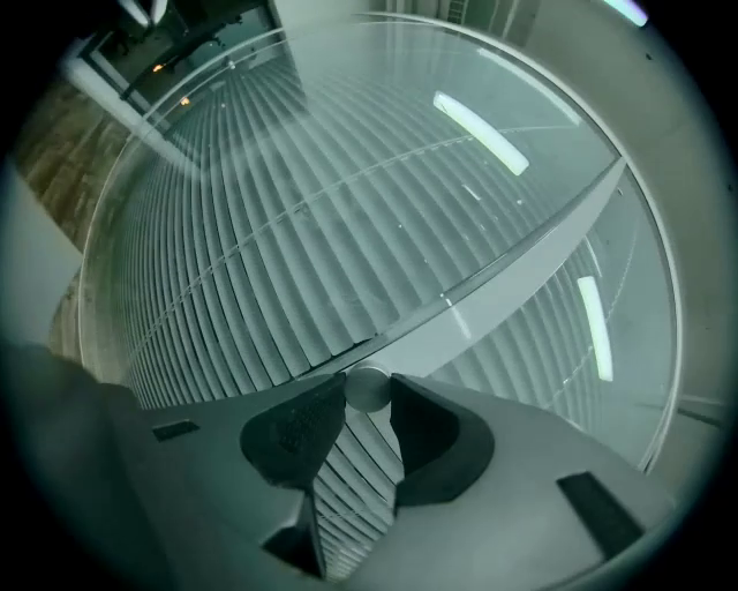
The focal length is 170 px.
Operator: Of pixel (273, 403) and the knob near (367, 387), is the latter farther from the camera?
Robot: Yep
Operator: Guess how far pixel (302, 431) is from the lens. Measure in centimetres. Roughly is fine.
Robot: 6
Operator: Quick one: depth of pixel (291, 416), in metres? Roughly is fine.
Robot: 0.06
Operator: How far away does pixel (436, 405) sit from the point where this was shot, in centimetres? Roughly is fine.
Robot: 6
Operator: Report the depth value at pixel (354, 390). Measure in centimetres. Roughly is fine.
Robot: 10
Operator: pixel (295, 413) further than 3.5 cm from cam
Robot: Yep
